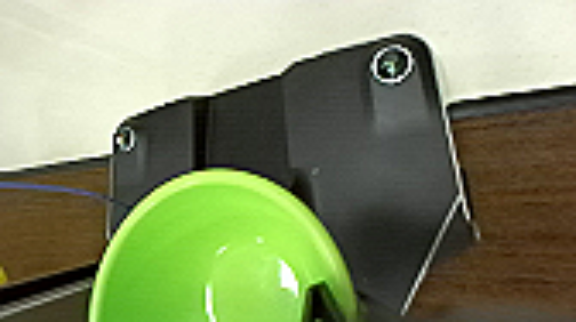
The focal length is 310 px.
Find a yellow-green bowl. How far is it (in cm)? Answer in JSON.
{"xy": [214, 258], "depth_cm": 17.4}
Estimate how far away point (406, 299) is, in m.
0.385
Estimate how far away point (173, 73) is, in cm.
90.0
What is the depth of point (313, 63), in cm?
49.4
